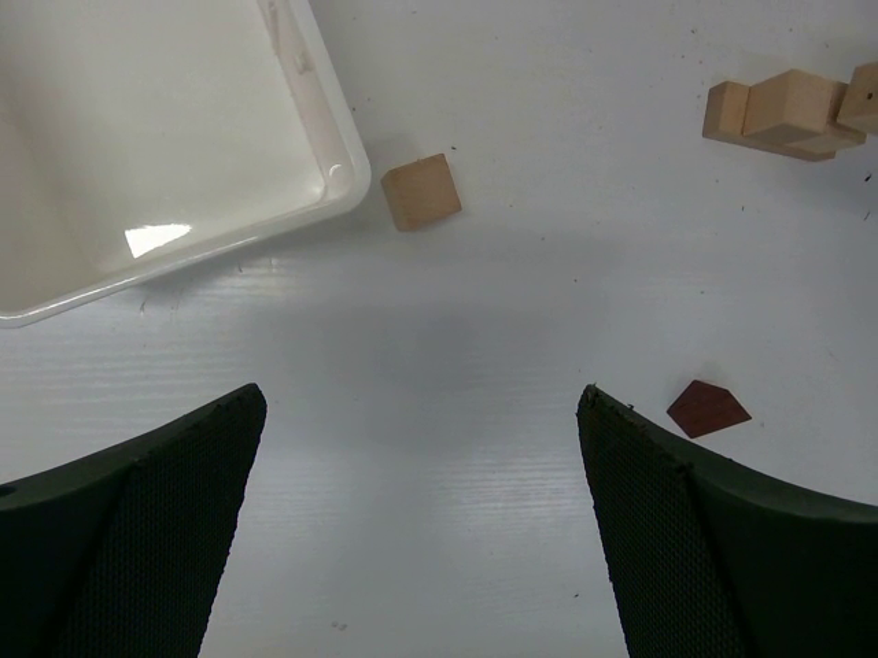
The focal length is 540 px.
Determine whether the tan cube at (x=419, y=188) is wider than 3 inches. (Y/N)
N
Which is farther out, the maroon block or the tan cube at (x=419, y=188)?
the maroon block
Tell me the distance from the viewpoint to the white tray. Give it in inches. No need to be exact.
10 inches
